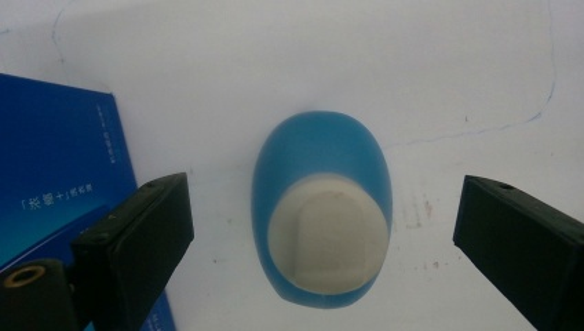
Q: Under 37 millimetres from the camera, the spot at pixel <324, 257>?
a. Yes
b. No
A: b. No
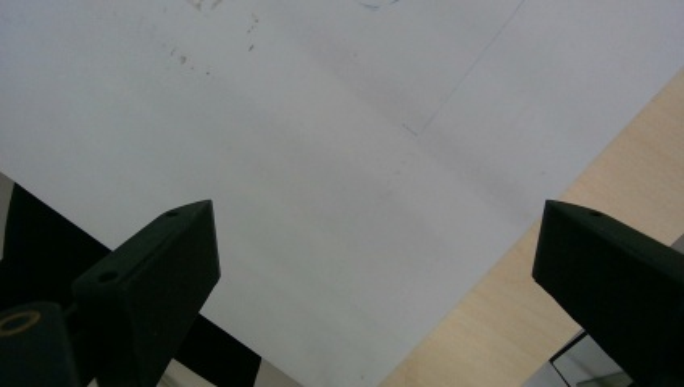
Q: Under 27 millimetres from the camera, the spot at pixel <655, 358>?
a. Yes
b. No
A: b. No
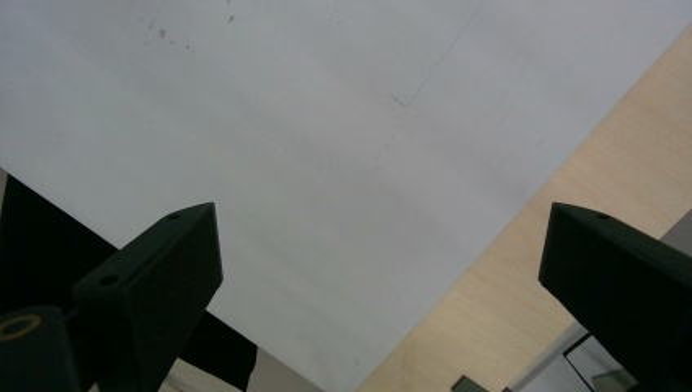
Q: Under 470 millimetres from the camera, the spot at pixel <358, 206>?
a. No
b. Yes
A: b. Yes
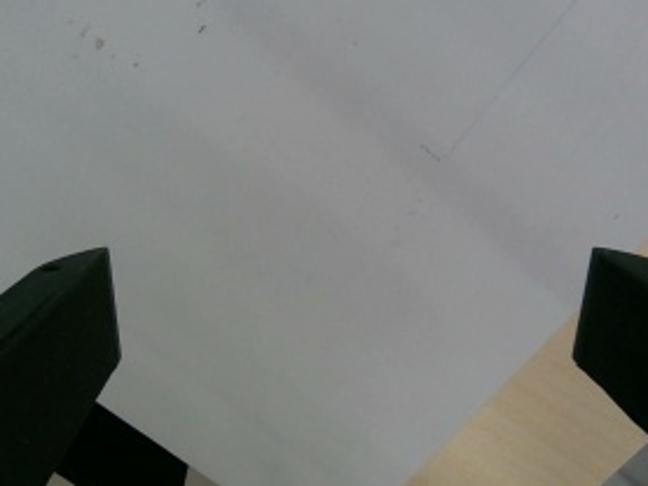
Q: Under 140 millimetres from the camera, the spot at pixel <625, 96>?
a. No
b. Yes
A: a. No
